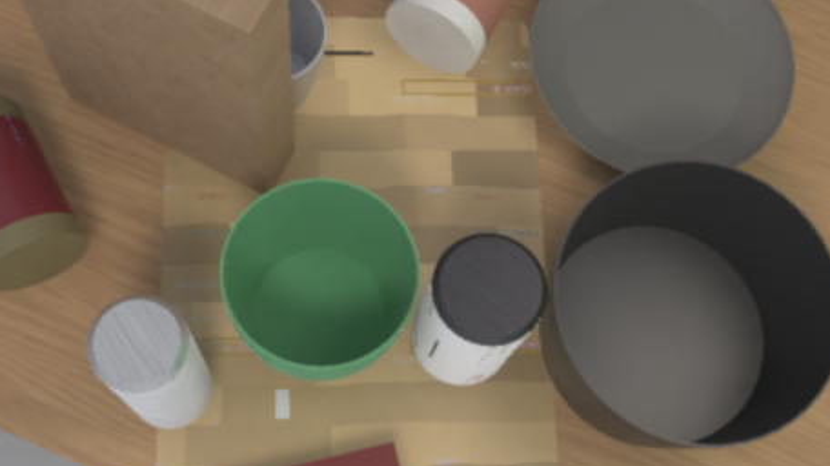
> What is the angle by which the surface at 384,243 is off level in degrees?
82 deg
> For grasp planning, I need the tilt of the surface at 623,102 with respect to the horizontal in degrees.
0 deg
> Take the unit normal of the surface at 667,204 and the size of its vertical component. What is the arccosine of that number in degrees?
82 deg
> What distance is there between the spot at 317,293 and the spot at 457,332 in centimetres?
14.9 centimetres
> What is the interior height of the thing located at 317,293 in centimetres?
8.8 centimetres
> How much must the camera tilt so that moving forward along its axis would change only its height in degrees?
20 deg
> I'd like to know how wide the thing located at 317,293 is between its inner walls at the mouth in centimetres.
11.3 centimetres
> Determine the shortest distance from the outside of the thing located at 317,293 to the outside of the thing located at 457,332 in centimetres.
0.5 centimetres
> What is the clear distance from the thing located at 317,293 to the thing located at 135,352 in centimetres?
2.4 centimetres
